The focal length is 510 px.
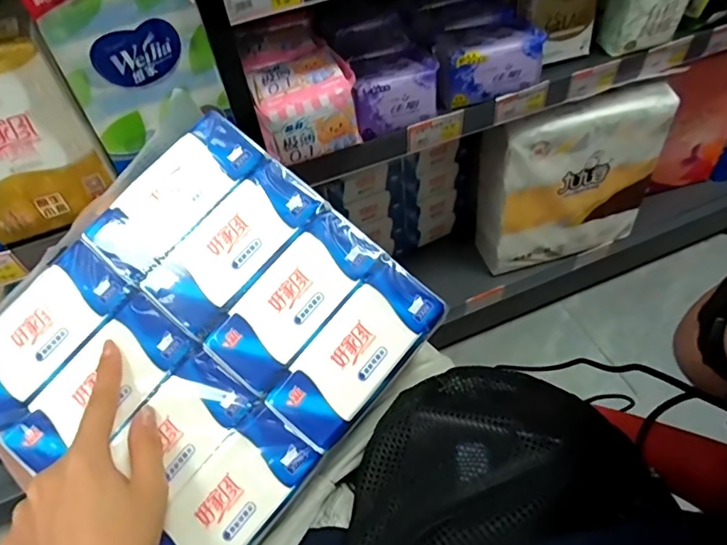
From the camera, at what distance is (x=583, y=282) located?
1.034 m

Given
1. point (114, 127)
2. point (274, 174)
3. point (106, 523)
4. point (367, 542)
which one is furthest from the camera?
point (114, 127)

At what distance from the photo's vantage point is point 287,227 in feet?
1.197

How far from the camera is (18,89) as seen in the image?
0.448m

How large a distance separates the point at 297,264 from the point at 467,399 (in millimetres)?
155

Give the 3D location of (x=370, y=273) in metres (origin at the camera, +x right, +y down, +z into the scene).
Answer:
(0.005, 0.001, 0.361)

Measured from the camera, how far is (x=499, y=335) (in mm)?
959

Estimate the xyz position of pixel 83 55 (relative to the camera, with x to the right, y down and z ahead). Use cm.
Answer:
(-25.5, -19.7, 46.0)

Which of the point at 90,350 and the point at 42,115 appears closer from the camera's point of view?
the point at 90,350

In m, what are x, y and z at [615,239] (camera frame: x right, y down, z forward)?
(0.449, -0.060, 0.911)

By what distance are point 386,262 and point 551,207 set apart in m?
0.520

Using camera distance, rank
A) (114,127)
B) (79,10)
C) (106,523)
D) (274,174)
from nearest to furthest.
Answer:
(106,523), (274,174), (79,10), (114,127)

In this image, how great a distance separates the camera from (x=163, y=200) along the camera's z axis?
366 mm

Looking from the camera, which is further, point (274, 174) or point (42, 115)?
point (42, 115)

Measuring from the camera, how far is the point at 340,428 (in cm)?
34.6

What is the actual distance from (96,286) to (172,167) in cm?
9.9

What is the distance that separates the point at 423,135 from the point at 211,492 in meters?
0.443

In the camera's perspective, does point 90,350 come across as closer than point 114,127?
Yes

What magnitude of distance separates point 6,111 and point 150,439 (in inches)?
13.26

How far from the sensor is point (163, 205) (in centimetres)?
36.5

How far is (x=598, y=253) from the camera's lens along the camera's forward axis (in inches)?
36.39

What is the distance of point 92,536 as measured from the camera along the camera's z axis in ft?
0.899

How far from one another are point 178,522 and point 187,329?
0.122 m
